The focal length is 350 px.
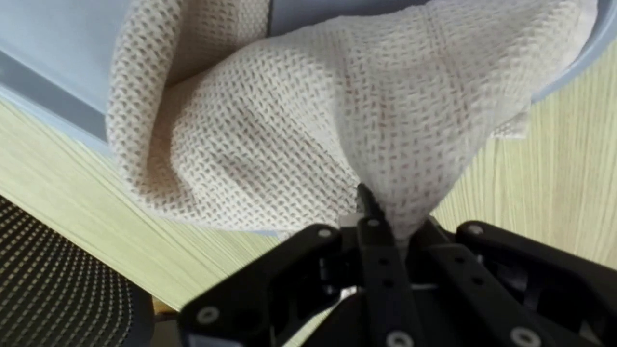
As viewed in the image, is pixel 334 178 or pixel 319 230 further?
pixel 334 178

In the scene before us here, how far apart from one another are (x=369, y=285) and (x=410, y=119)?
0.227 feet

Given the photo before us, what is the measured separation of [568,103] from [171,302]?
0.464 m

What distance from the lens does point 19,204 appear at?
32.3 cm

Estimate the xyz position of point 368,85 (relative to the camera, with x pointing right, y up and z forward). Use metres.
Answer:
(0.023, 0.034, 0.142)

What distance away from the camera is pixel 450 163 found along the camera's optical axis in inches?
5.02

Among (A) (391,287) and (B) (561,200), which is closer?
(A) (391,287)

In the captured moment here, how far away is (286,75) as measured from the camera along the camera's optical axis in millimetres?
161

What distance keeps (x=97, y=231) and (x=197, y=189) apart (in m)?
0.234

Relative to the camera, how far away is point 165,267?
39.0 cm

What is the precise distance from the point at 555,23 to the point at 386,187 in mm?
92

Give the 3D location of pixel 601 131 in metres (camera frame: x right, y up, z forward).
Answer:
(0.205, 0.027, 0.249)

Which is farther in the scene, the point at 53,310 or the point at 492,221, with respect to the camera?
the point at 53,310

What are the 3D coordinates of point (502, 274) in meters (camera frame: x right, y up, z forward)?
(0.063, -0.035, 0.115)

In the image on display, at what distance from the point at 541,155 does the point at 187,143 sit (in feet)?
0.827

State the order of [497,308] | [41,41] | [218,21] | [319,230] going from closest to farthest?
1. [497,308]
2. [319,230]
3. [218,21]
4. [41,41]

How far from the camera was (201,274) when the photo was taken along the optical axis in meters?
0.400

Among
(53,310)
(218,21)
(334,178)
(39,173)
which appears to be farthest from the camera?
(53,310)

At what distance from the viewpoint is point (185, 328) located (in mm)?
80

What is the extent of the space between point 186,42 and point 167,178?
0.073 m

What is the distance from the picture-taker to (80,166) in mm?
288

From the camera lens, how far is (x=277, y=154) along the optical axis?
0.169 meters

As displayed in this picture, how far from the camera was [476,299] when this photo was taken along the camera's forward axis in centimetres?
8.2
